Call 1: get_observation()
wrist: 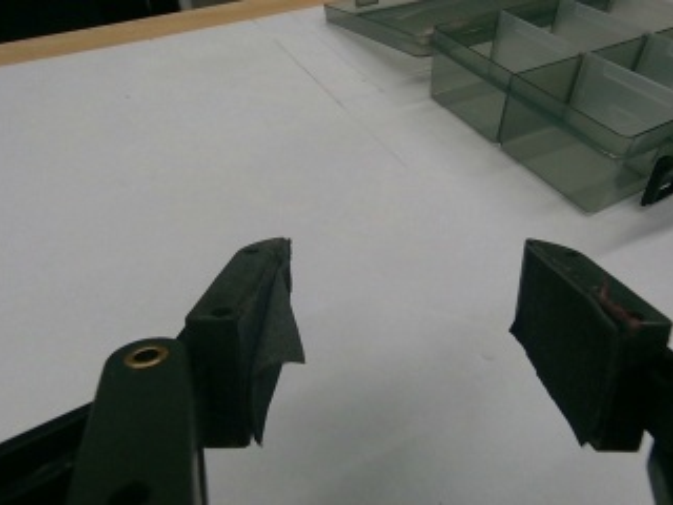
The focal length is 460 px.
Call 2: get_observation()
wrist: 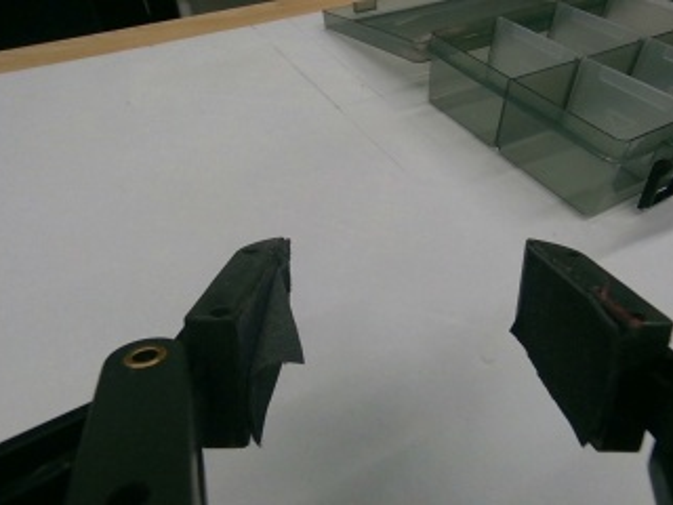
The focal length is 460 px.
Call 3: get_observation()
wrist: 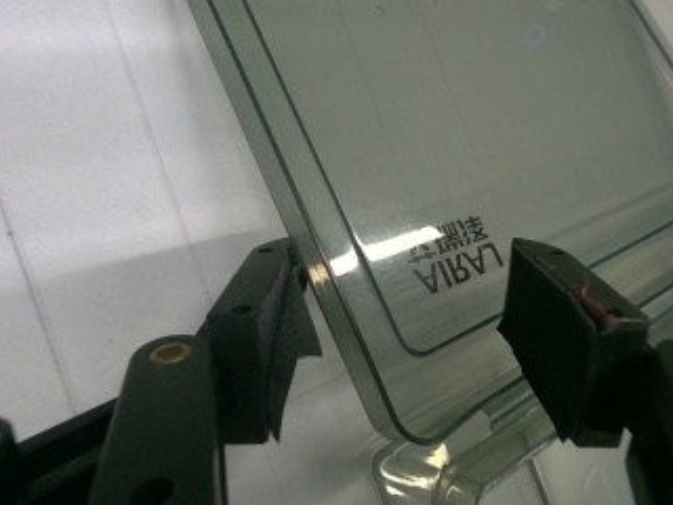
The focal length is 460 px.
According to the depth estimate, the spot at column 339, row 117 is 13 centimeters from the camera.
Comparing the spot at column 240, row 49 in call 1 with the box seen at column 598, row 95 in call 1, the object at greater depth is the spot at column 240, row 49 in call 1.
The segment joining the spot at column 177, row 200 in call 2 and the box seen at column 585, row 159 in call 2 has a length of 18 centimeters.
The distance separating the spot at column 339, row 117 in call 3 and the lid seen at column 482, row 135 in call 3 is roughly 5 centimeters.
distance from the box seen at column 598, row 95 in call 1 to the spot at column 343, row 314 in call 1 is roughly 17 centimeters
